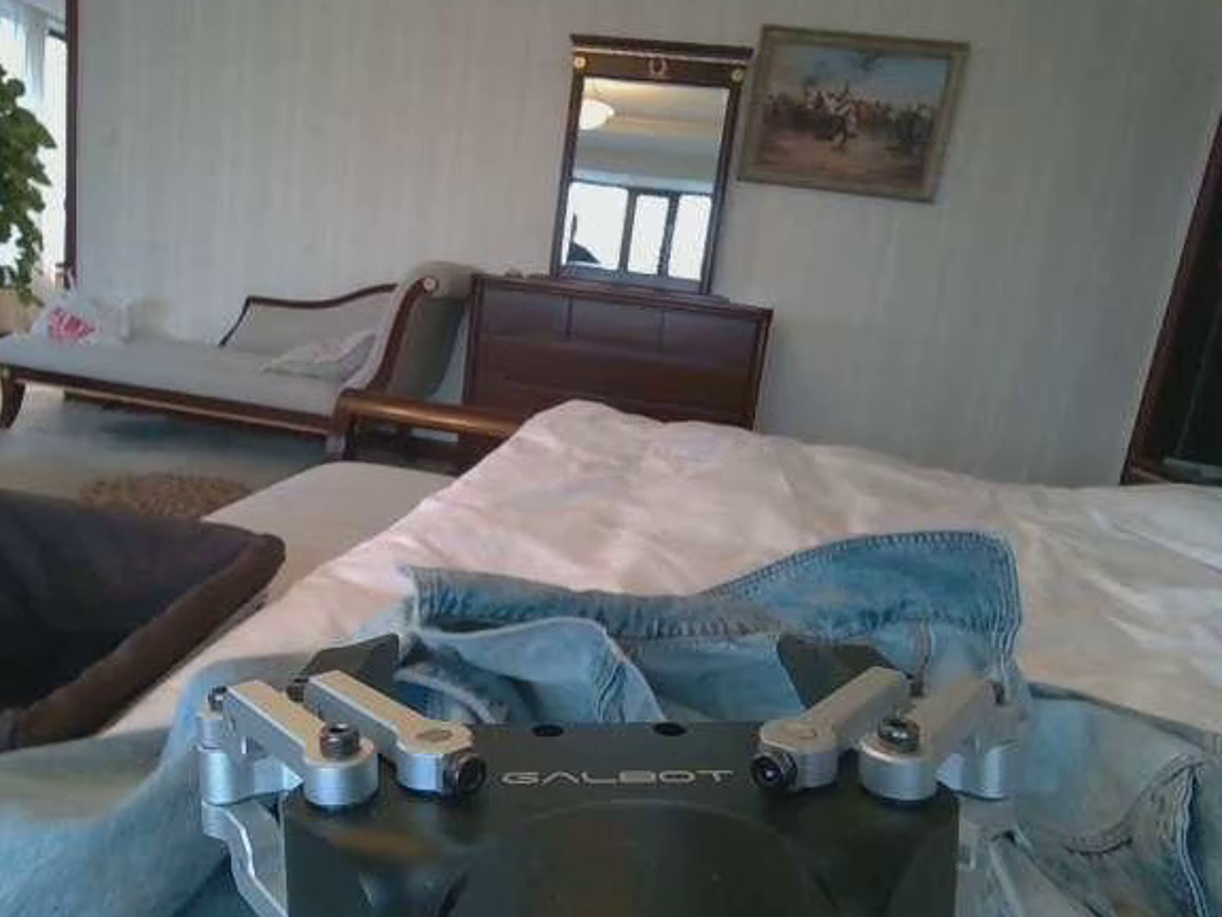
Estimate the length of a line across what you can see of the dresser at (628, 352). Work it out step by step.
Actual span ≈ 113.5 cm
Endpoints: (469, 342), (761, 361)
Span in the image = √((761 - 469)² + (361 - 342)²) = 293 px
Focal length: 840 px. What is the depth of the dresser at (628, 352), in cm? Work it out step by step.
Distance from the camera = focal length × actual span / span in the image = 840 × 113.5 / 293 = 325.4 cm
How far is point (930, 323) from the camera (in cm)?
351.0
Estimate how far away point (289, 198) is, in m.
3.83
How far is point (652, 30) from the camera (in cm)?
346.9
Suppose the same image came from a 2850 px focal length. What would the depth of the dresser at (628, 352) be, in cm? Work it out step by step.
Distance from the camera = focal length × actual span / span in the image = 2850 × 113.5 / 293 = 1104.0 cm
